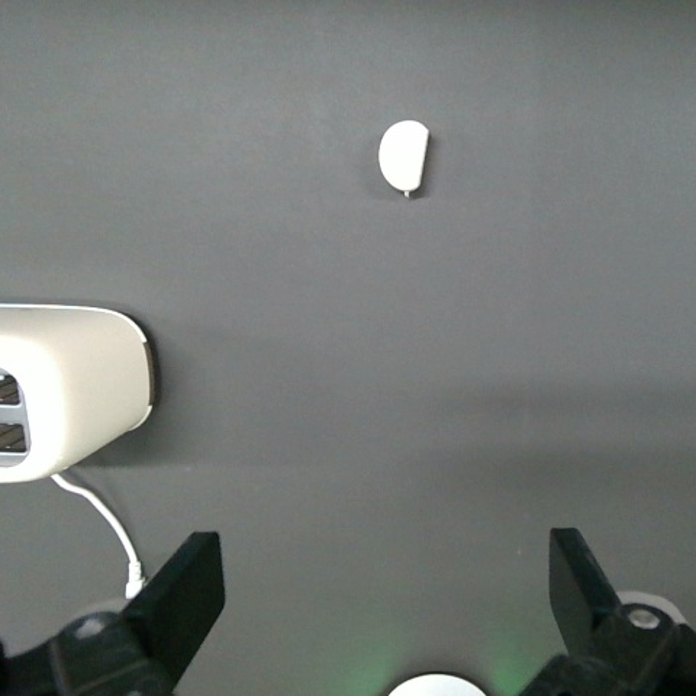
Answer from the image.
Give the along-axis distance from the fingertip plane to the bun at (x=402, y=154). Estimated 38 cm.
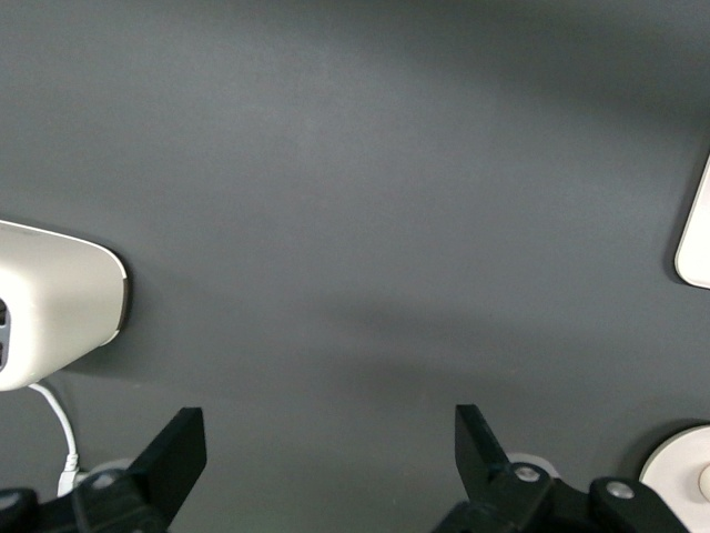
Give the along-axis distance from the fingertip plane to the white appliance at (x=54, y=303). Estimated 24 cm.
